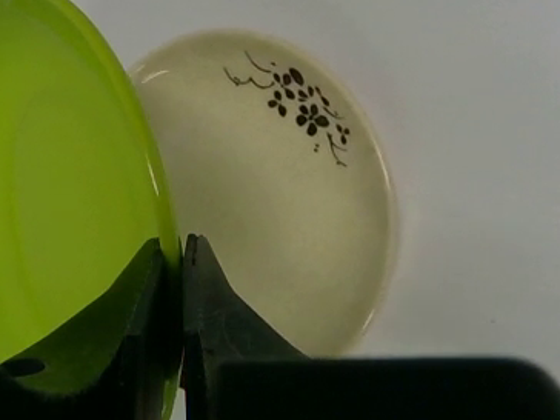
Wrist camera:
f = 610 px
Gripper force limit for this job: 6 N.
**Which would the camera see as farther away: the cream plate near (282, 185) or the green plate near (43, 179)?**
The cream plate.

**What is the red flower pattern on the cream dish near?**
The pattern is dark, not red; it's near the rim.

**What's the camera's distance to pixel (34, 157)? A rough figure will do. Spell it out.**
Two hundred millimetres.

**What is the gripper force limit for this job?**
6 N

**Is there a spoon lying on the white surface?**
No, there isn't.

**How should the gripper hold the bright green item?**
Grip its rim gently but firmly, and keep it steady.

